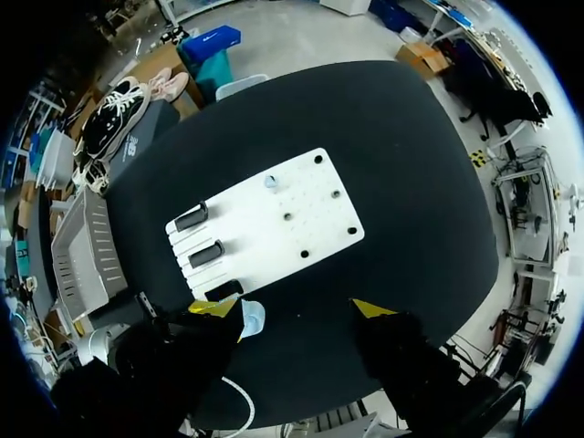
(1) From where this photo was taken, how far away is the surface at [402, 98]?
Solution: 305 mm.
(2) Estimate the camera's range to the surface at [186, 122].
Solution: 289 mm.
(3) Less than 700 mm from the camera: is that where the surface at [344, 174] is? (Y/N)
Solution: Y.
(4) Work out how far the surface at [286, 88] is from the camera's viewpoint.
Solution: 296 mm.
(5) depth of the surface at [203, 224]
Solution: 282 mm.
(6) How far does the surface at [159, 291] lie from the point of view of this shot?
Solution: 285 mm.
